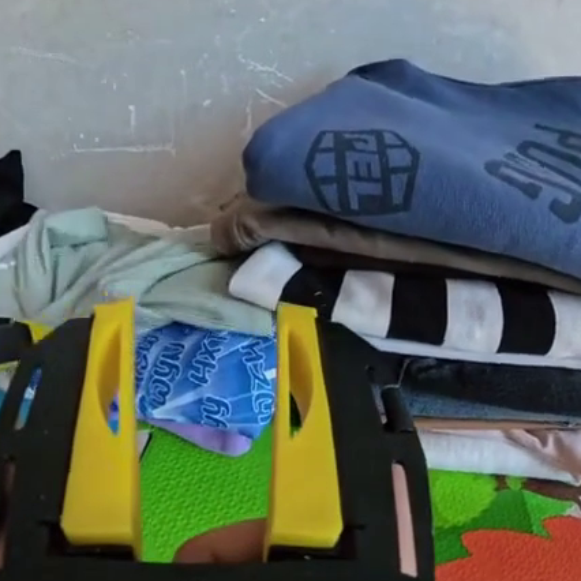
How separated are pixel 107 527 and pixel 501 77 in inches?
25.38

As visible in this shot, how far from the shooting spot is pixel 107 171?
55.7 cm

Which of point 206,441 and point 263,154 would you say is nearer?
point 263,154

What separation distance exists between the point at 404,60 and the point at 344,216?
29.2 cm

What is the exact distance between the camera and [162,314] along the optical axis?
0.254 m

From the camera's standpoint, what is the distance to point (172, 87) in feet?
1.619

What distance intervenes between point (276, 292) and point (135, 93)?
0.436 metres

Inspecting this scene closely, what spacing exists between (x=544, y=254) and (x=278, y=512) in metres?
0.216

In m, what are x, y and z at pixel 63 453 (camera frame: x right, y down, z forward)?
(-0.043, 0.032, 0.061)

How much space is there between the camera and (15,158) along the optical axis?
0.520 metres

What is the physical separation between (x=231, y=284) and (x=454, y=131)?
0.660ft

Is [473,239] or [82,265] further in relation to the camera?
[82,265]

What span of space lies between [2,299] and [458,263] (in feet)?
1.255

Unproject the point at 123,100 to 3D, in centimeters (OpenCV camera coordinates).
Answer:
(-23.8, -29.1, 49.8)

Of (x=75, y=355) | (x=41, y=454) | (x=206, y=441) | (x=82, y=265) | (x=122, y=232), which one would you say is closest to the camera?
(x=41, y=454)

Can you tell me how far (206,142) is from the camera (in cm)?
53.9

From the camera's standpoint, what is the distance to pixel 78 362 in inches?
3.15

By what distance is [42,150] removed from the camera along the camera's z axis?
0.531 m

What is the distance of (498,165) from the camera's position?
224 mm

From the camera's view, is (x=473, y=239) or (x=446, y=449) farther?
(x=446, y=449)

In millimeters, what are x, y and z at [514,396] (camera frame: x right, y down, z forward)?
(165, 72, 251)

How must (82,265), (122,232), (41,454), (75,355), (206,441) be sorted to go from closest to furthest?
(41,454) < (75,355) < (206,441) < (82,265) < (122,232)

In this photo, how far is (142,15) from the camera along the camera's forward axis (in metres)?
0.433
